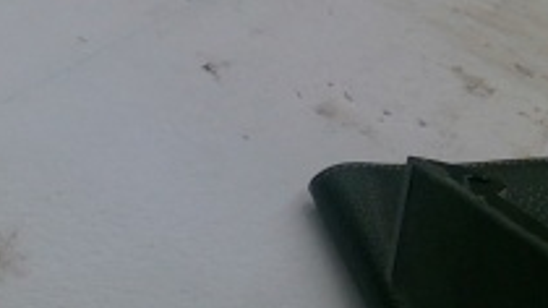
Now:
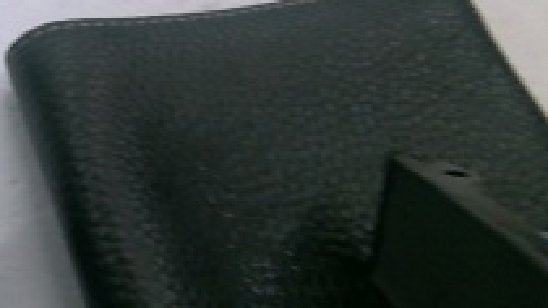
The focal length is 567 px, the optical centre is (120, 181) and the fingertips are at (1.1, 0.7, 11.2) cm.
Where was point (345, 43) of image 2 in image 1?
[543, 190]
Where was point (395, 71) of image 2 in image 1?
out of view
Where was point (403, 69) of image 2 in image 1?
out of view
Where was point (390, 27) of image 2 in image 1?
out of view
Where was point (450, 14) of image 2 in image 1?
out of view
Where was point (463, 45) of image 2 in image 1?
out of view
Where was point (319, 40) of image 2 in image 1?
[523, 187]
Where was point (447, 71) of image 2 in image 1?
out of view
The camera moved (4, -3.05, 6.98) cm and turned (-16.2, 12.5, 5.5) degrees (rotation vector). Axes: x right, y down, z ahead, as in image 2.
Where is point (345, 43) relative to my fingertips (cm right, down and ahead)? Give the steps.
Match in image 1: (543, 190)
Lens distortion: small
Corrected for the turn = (543, 190) rotated by (16.2, -12.5, -5.5) degrees = (380, 2)
Disparity in y = 2 − 43 = -41 px
Pixels from centre = 2 − 181 = -179 px
Depth = (focal length × move down − pixels from centre × move ahead) ÷ disparity = (567 × (-3.05) − (-179) × 6.98) ÷ (-41) = (-1729.35 − (-1249.42)) ÷ (-41) = -479.93 ÷ (-41) = 11.7 cm
Right of the camera = (x − centre x) × depth ÷ focal length = (345 − 120) × 11.7 ÷ 567 = 4.6 cm
Down from the camera = (y − centre y) × depth ÷ focal length = (43 − 181) × 11.7 ÷ 567 = -2.8 cm
From the fingertips = (right, down, depth) − fingertips = (4.6, -2.8, 11.7) − (1.1, 0.7, 11.2) = (3.5, -3.5, 0.5) cm
Would closing now pinch that exact spot? no
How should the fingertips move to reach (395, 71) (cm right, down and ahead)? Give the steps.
Match in image 1: out of view, so can't triangulate
Depth by eye ≈ 12.4 cm
Right of the camera = (x − centre x) × depth ÷ focal length = (395 − 120) × 12.4 ÷ 567 = 6.0 cm
Down from the camera = (y − centre y) × depth ÷ focal length = (71 − 181) × 12.4 ÷ 567 = -2.4 cm
From the fingertips = (right, down, depth) − fingertips = (6.0, -2.4, 12.4) − (1.1, 0.7, 11.2) = (4.9, -3.1, 1.2) cm
Would closing now pinch that exact spot? no
